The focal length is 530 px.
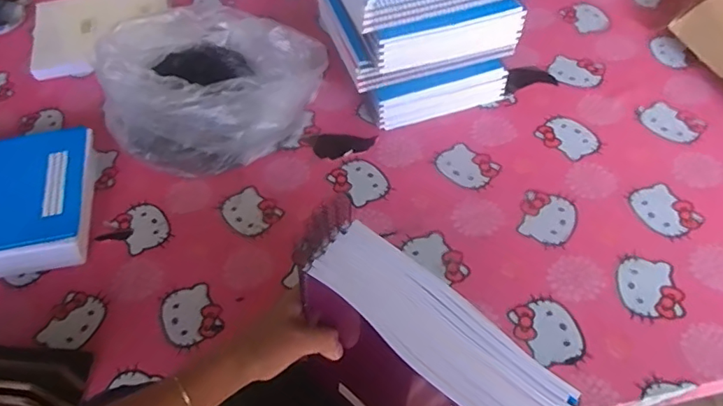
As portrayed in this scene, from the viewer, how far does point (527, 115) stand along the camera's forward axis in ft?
2.87

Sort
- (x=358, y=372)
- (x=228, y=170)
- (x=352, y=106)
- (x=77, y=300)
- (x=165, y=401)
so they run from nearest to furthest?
(x=165, y=401), (x=358, y=372), (x=77, y=300), (x=228, y=170), (x=352, y=106)

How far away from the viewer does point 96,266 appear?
69.8 centimetres

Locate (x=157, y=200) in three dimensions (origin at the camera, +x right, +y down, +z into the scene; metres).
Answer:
(-0.309, -0.004, 0.766)

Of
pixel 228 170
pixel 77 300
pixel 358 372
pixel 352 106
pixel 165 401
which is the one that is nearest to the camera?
pixel 165 401

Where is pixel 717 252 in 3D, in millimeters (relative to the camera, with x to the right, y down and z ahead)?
(453, 64, 740)

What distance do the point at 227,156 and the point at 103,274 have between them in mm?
245

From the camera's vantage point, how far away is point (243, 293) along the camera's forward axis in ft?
2.24

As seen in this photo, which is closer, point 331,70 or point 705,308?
point 705,308

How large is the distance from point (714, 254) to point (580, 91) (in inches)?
12.40

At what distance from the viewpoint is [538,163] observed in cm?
81.7

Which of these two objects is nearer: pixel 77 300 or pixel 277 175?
pixel 77 300

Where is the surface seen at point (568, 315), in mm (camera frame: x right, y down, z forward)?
(248, 137, 679)

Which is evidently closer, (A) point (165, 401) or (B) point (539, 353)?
(A) point (165, 401)

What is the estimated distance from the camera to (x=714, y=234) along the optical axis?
756 mm

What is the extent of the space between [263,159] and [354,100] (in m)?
0.19

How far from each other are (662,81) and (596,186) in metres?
0.27

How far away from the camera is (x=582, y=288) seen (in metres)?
0.70

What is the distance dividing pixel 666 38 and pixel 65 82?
107.5 centimetres

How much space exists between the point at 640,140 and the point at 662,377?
36.1 centimetres

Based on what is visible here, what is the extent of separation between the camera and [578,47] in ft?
3.18

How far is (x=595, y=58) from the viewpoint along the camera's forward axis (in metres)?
0.95

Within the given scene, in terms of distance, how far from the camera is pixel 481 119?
86.9 centimetres
